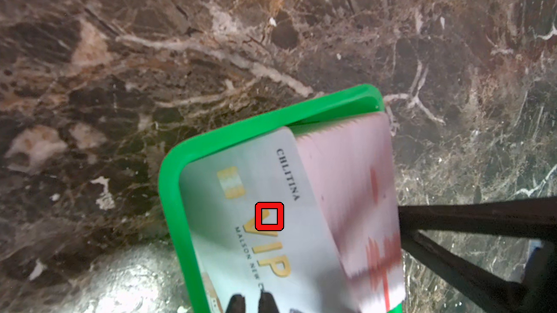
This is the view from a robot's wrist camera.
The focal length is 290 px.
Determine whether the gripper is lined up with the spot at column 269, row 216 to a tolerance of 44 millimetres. yes
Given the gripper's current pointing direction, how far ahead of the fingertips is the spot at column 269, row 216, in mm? ~14 millimetres
